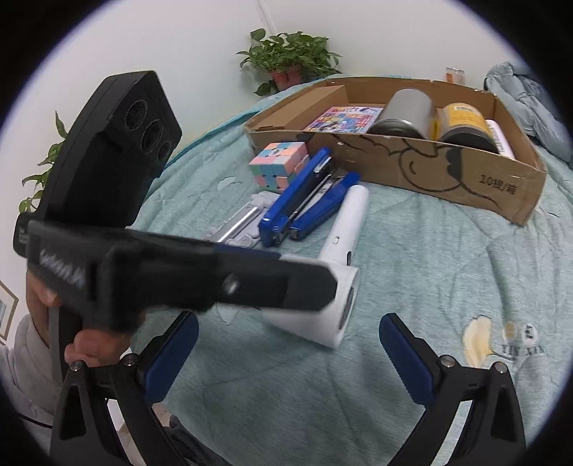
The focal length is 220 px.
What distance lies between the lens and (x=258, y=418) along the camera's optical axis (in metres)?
0.119

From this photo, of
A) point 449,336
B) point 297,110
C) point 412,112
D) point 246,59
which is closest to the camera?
point 449,336

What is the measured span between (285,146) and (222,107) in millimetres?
828

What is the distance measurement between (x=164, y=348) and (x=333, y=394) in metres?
0.110

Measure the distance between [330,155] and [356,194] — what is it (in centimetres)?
7.4

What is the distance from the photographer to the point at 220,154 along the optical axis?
0.471 meters

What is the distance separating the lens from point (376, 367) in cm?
12.5

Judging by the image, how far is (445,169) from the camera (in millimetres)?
173

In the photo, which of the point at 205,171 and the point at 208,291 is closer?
the point at 208,291

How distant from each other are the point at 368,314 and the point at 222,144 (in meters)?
0.541

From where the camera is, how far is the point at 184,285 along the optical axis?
5.6cm

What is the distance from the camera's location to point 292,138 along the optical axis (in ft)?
0.873

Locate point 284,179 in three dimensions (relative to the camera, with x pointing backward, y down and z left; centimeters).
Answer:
(-25.3, -8.0, 0.4)

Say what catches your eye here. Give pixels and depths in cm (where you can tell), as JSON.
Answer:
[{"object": "potted plant", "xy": [287, 61], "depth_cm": 71.1}, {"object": "white tube", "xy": [500, 138]}]

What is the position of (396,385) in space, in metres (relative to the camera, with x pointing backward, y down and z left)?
(-0.111, 0.092, -0.071)

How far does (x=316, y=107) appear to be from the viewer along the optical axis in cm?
35.6

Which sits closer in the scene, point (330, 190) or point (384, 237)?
point (384, 237)

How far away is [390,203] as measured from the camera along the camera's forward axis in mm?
220
